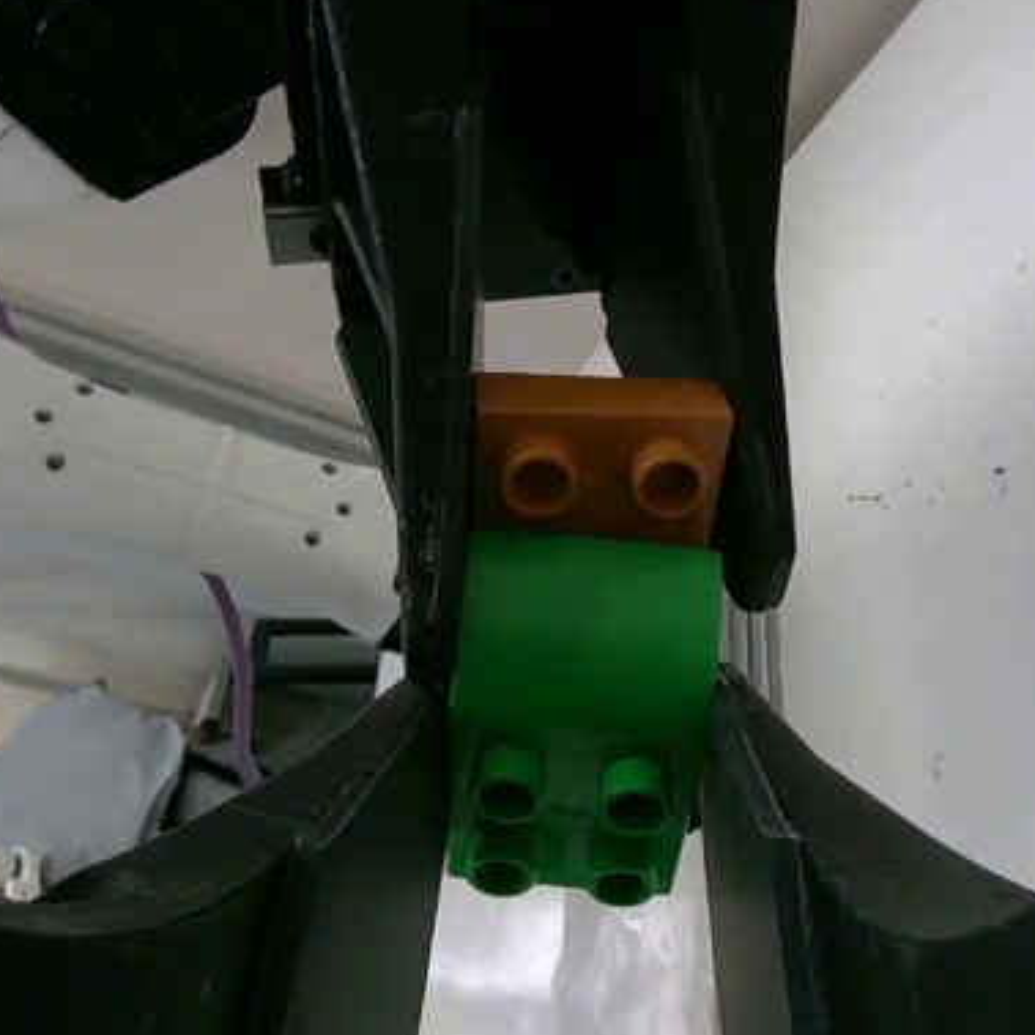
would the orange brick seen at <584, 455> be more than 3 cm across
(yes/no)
no
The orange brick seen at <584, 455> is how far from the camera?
13.0 cm
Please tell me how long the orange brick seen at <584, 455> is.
3.0 cm
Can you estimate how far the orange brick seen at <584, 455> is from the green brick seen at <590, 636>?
2.2 cm
